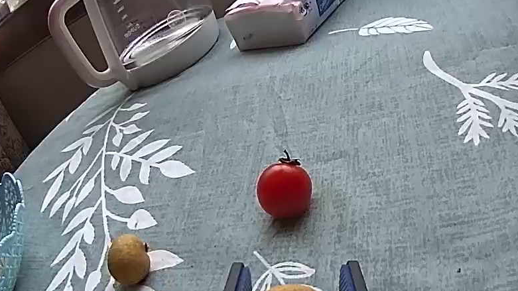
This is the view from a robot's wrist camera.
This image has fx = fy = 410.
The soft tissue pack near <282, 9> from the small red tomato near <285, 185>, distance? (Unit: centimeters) 23.6
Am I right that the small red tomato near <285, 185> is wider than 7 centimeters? Nope.
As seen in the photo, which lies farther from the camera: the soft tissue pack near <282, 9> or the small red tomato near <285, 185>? soft tissue pack
